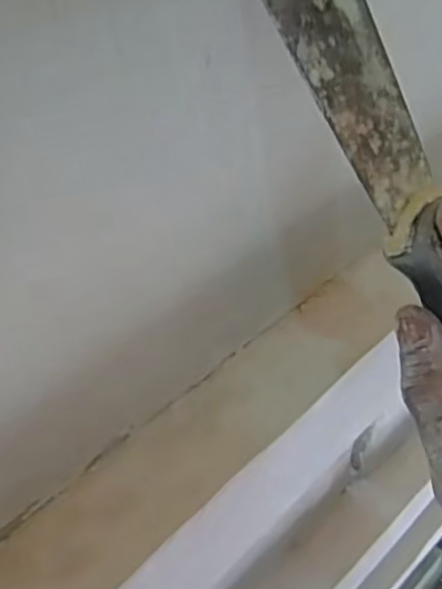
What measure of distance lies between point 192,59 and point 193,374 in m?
0.128

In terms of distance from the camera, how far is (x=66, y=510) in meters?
0.247

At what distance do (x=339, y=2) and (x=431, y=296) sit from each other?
9.2 centimetres

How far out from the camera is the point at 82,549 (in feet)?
0.777

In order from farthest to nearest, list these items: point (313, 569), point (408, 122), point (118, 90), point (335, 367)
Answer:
1. point (313, 569)
2. point (335, 367)
3. point (408, 122)
4. point (118, 90)

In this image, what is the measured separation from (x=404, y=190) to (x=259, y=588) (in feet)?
1.212

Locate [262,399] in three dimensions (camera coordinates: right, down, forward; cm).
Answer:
(1.7, 4.3, 27.5)

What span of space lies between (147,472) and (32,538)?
0.045 m

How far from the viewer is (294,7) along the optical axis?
0.196 meters

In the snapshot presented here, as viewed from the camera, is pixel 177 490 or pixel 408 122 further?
pixel 177 490

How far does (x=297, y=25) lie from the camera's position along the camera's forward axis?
196 mm

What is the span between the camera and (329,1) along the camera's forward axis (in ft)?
0.665

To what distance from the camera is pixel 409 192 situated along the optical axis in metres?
0.217

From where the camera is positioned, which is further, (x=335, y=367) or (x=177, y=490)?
(x=335, y=367)

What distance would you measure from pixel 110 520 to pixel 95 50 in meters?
0.155

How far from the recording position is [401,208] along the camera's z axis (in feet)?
0.704

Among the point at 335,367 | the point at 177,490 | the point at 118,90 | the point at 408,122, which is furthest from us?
the point at 335,367

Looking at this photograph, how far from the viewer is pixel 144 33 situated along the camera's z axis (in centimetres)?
18.2

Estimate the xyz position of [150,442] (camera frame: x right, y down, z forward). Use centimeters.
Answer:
(-2.7, 5.7, 26.6)

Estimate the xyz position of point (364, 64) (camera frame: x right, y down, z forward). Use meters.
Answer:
(0.043, -0.068, 0.210)

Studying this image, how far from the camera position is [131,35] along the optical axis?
18.0 cm

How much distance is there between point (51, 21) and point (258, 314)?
6.18 inches
